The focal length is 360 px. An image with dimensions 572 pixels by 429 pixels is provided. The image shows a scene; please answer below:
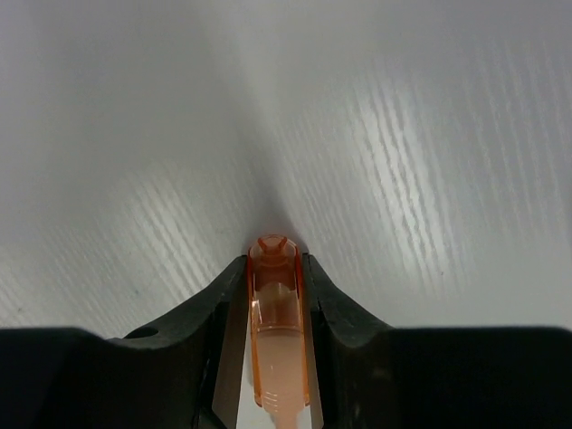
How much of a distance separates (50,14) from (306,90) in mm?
90

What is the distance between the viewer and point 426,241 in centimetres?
14.8

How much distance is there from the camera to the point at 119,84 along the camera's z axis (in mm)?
127

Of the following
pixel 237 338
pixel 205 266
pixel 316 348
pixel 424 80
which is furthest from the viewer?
pixel 205 266

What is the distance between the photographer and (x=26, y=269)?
150 mm

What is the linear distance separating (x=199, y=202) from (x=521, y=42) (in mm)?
131

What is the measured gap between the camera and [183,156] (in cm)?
13.5

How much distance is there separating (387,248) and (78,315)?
0.14 meters

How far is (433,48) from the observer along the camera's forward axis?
124mm

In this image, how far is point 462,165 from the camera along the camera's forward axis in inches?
5.43

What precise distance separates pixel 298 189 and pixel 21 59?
10.8 centimetres

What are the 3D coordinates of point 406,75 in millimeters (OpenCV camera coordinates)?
(43, -50, 127)

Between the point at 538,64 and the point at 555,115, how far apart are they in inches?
0.80

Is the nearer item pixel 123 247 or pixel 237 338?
pixel 237 338

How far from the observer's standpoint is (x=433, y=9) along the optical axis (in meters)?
0.12

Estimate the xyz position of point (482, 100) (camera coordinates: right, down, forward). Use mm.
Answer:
(72, -42, 130)

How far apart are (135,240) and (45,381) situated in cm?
12.2

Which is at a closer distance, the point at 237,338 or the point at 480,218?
the point at 237,338

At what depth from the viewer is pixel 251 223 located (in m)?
0.14

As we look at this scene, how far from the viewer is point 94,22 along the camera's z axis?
0.396 ft

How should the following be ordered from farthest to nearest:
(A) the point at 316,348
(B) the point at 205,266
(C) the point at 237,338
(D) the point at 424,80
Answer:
(B) the point at 205,266
(D) the point at 424,80
(C) the point at 237,338
(A) the point at 316,348

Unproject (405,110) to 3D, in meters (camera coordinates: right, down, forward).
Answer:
(0.044, -0.038, 0.131)

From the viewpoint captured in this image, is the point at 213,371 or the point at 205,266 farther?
the point at 205,266
